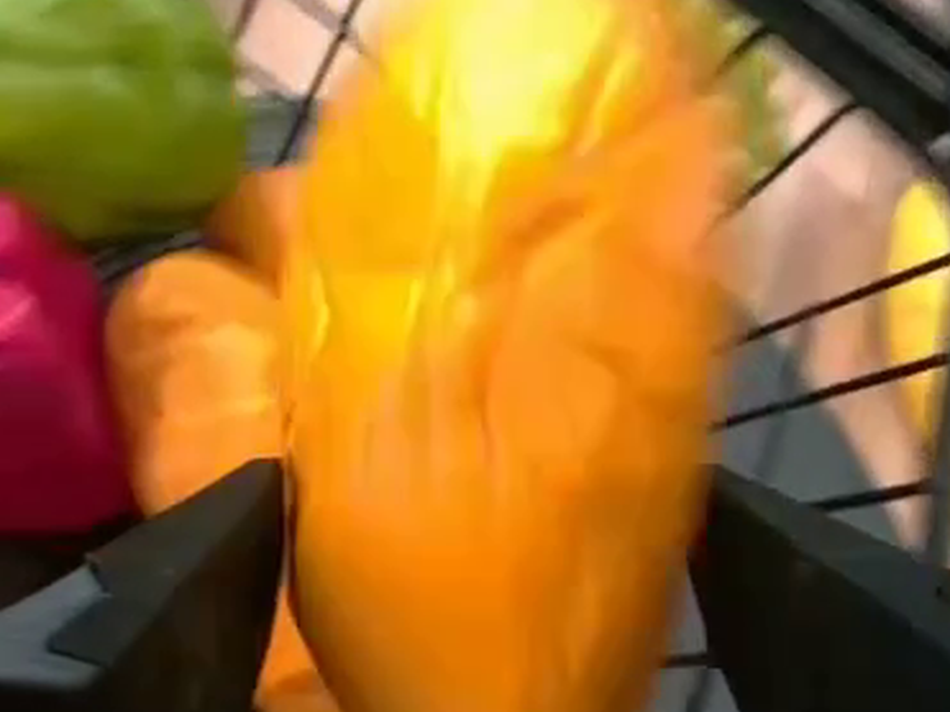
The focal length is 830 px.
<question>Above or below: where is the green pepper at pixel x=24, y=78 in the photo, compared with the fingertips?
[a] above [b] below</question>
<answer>a</answer>
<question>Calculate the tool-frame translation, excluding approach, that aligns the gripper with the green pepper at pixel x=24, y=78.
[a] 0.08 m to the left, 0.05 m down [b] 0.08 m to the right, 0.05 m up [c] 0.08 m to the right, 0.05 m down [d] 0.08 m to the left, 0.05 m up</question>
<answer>d</answer>
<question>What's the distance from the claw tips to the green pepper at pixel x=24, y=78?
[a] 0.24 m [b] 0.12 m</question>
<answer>b</answer>
